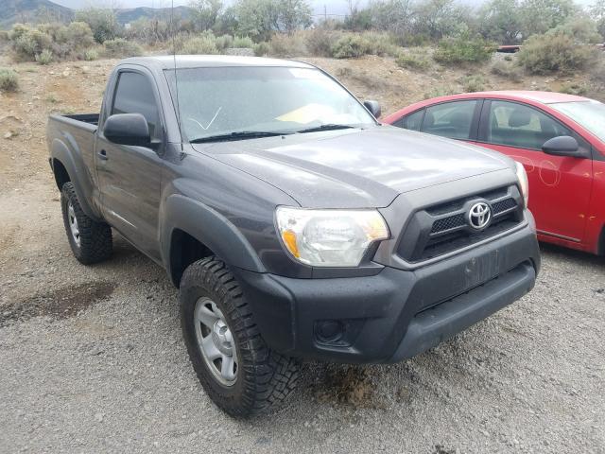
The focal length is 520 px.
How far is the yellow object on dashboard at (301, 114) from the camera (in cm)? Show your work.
Endpoints: (275, 118), (332, 115)
True size ≈ 38.8 cm
Size in pixels = sqrt((332 - 275)^2 + (118 - 115)^2) = 57 px
Depth = focal length * true size / size in pixels = 520 * 38.8 / 57 = 354.0 cm
